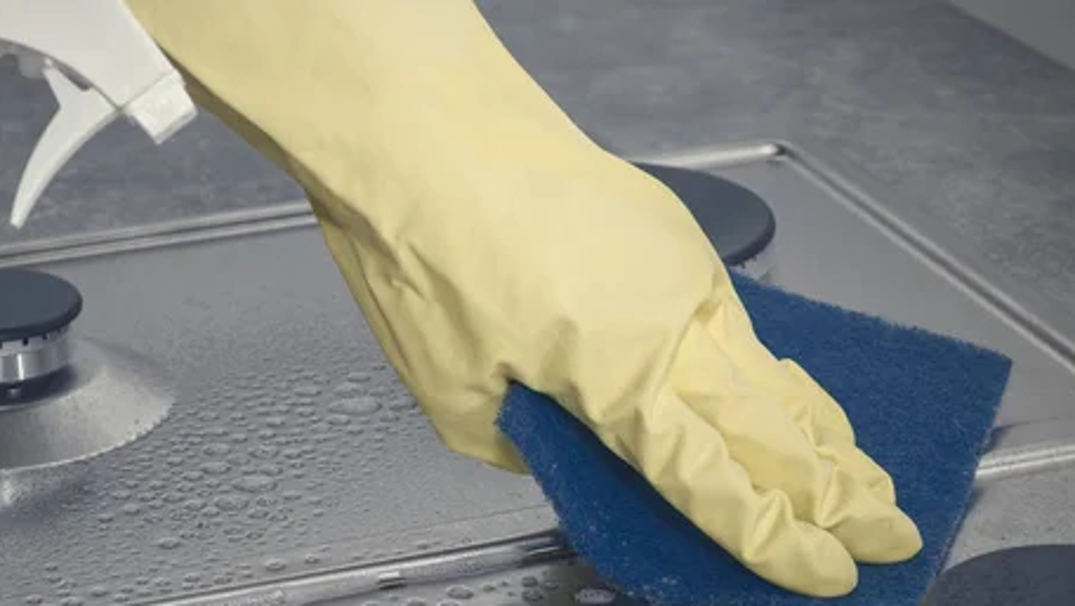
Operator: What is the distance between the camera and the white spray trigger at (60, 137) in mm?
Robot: It's about 893 mm away.
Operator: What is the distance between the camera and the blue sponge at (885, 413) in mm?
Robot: It's about 986 mm away.
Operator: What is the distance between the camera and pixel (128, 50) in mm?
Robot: It's about 878 mm away.
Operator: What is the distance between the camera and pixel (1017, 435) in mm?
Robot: It's about 1001 mm away.
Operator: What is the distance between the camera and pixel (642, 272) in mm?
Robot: It's about 924 mm away.
